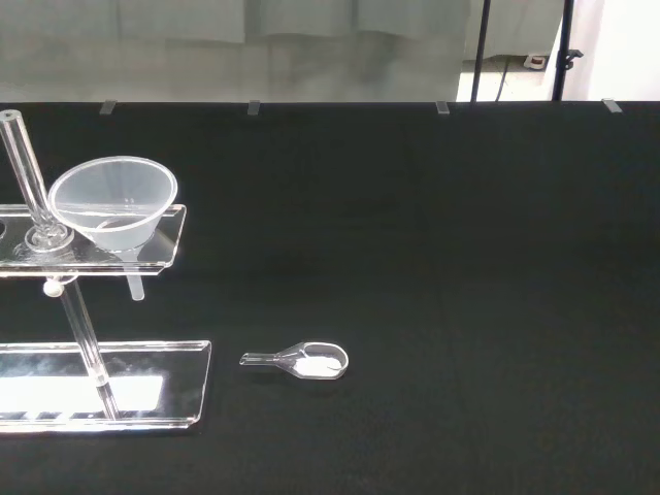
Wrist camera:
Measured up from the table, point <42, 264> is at 7.1 inches.
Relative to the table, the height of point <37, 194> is 8.6 inches.
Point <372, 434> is 0.0 inches above the table.
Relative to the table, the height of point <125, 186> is 8.2 inches.
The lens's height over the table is 19.4 inches.
